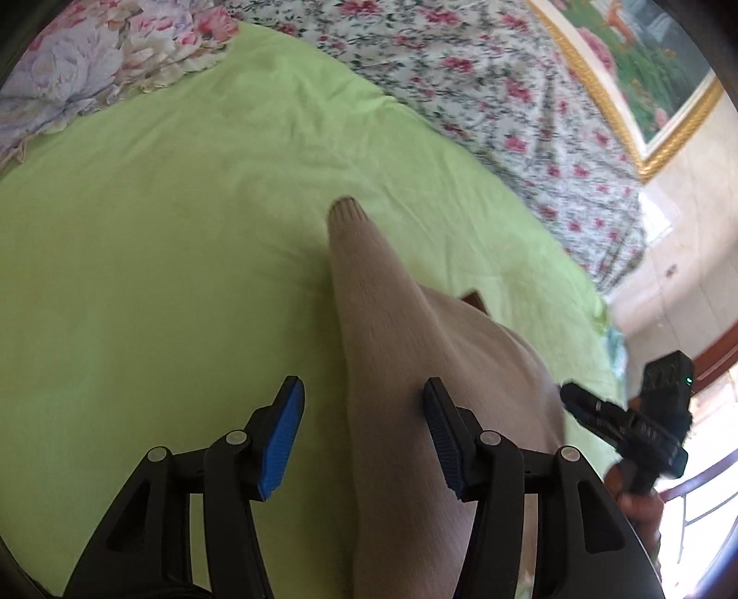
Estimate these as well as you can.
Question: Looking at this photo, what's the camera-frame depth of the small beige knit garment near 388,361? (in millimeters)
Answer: 138 mm

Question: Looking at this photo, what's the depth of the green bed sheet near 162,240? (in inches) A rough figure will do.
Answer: 6 in

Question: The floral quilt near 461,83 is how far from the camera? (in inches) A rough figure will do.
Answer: 12 in

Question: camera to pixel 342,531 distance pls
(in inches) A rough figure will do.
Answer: 5 in

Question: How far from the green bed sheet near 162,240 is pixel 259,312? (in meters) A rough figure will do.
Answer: 0.08 m

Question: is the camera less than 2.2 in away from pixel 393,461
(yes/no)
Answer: no

